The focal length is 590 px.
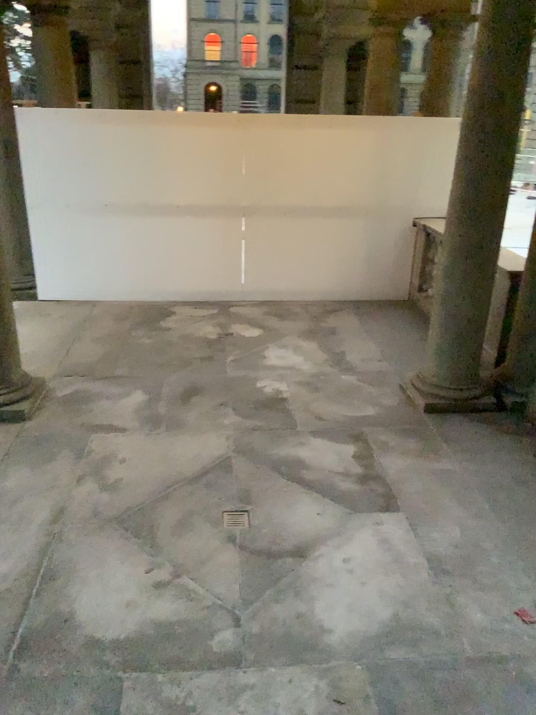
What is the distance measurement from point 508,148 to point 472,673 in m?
3.17

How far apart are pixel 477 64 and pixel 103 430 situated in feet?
11.7

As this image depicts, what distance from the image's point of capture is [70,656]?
98.5 inches

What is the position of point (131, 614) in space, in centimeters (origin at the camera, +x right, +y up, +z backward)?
(-62, -121, -271)

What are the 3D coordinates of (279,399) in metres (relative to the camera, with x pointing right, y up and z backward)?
(0.10, -0.40, -4.80)

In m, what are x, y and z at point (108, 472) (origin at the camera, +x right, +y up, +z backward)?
(-1.01, -0.78, -3.78)

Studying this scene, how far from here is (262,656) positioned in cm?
253

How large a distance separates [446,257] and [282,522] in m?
2.31

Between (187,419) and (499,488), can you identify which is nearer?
(499,488)

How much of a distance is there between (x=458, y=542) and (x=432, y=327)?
6.11ft

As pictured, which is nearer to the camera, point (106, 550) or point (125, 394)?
point (106, 550)

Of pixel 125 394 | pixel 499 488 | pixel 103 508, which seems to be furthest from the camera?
pixel 125 394

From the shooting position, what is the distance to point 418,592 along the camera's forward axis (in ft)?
9.44

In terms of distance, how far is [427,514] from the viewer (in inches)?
136

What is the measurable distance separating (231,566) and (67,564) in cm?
83

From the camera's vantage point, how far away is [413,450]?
13.5 ft

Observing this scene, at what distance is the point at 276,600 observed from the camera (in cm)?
282

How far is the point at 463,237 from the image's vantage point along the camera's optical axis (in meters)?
4.26

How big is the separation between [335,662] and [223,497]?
127 cm

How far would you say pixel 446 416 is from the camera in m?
4.56

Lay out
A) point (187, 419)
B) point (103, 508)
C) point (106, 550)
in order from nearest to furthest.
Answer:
point (106, 550), point (103, 508), point (187, 419)

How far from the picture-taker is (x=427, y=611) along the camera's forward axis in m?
2.77
